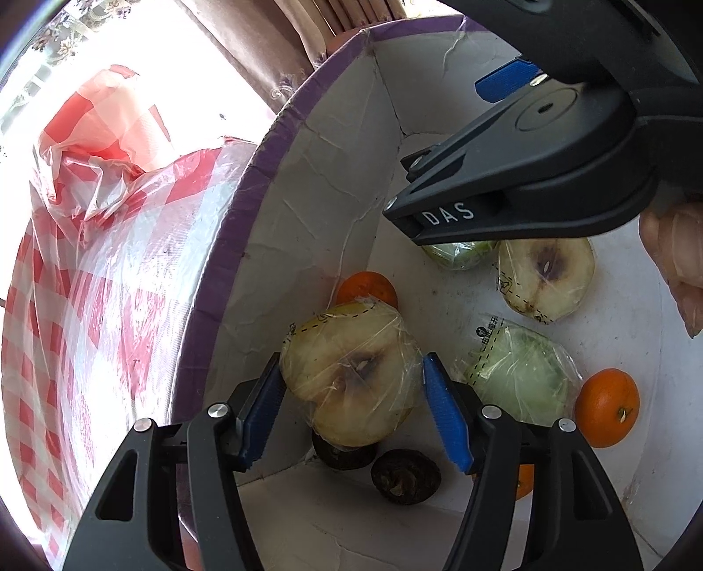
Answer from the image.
The spot at pixel column 176, row 435 or the spot at pixel column 468, row 274: which one is farther away from the camera?
the spot at pixel column 468, row 274
Compare the spot at pixel column 529, row 272 with the spot at pixel column 522, row 456: which one is closer to the camera?
the spot at pixel column 522, row 456
How far away does the spot at pixel column 493, row 88 sit from the point where this was shot? A rough figure will do.
112 mm
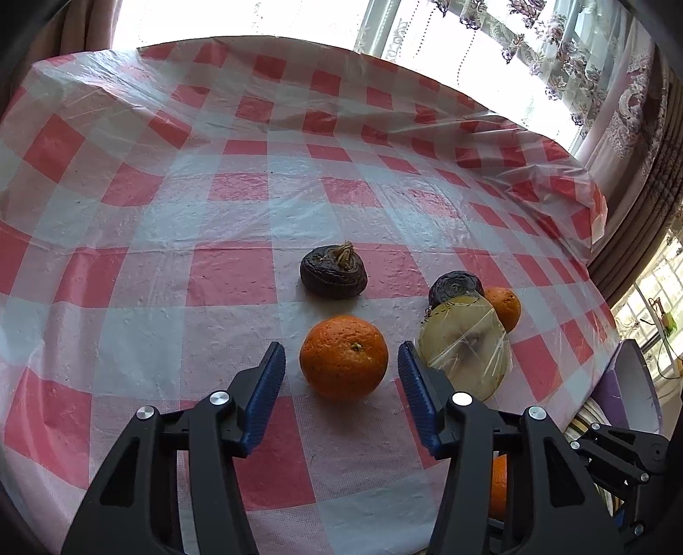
The spot at pixel column 236, row 244 or the spot at pixel column 215, row 130: which one is farther away from the camera?
the spot at pixel column 215, row 130
Compare the spot at pixel column 196, row 131 with the spot at pixel column 184, row 470: which one is closer to the camera?
the spot at pixel column 184, row 470
How far away does the spot at pixel column 328, row 142 sit from the point where this was shot? A rough figure will do.
358 mm
